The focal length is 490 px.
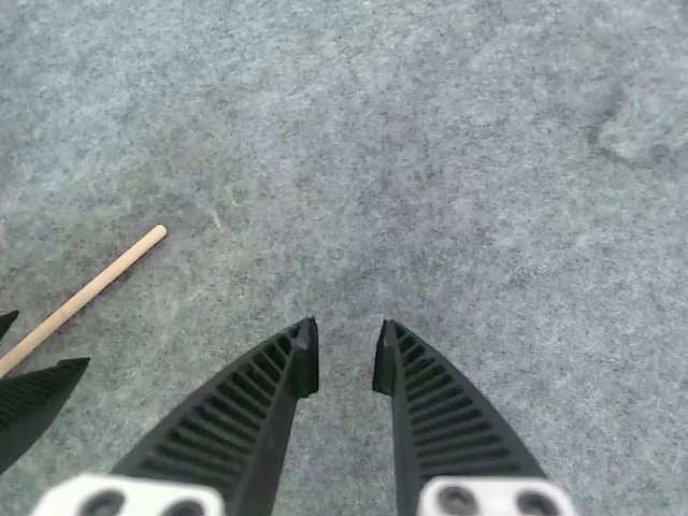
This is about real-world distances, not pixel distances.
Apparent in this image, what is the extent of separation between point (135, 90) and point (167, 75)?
17mm

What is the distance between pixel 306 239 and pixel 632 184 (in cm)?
14.3

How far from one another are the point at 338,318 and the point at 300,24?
0.511 ft

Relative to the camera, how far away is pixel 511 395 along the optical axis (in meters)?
0.184

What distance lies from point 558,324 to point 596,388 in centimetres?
2.6

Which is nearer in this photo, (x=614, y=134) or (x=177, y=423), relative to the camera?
(x=177, y=423)

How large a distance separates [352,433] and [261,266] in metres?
0.076

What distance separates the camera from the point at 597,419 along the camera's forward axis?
17.9 centimetres

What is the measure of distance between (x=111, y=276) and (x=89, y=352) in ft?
0.102

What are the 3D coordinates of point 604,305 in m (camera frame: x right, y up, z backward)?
(0.105, -0.021, -0.194)

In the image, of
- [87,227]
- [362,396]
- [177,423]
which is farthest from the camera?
[87,227]

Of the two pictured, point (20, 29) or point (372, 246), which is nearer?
point (372, 246)

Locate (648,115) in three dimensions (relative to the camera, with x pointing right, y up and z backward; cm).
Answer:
(12.3, 5.5, -19.4)

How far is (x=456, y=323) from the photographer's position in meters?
0.194

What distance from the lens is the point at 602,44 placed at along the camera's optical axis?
23.8 centimetres

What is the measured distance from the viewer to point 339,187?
0.711 feet

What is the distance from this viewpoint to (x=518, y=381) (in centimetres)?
18.5

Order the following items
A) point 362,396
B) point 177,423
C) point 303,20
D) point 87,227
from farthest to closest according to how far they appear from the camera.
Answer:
point 303,20 > point 87,227 > point 362,396 > point 177,423

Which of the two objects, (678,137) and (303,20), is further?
(303,20)

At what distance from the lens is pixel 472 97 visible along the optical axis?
9.08 inches

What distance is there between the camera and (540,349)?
7.44 inches

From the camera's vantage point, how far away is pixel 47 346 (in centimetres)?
19.8

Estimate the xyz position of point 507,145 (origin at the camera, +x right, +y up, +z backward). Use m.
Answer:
(0.076, 0.049, -0.221)
